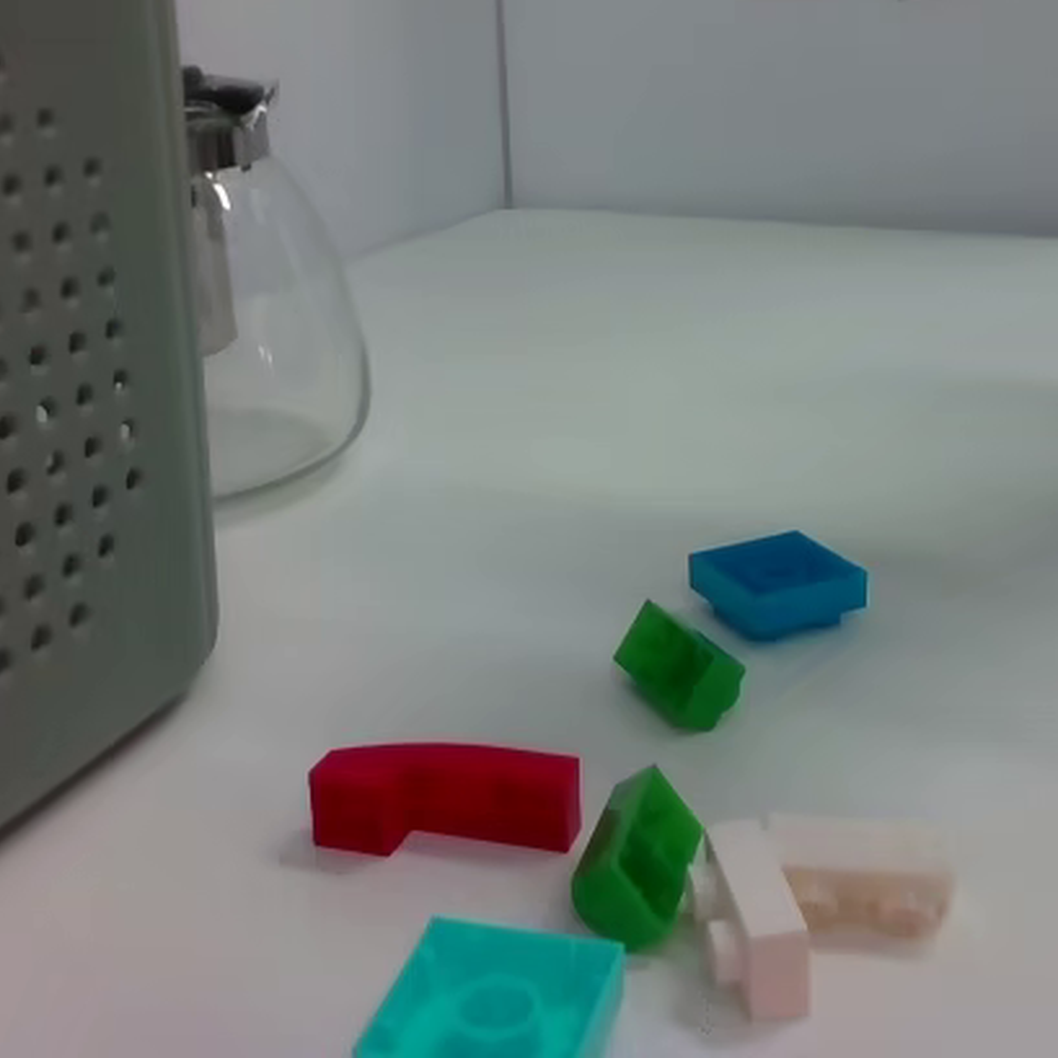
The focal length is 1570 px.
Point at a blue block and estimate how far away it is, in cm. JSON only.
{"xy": [482, 992], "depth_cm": 23.8}
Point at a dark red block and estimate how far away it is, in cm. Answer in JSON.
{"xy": [503, 798], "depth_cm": 29.2}
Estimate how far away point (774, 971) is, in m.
0.244
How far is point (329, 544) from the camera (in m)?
0.437
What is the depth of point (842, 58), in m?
0.823
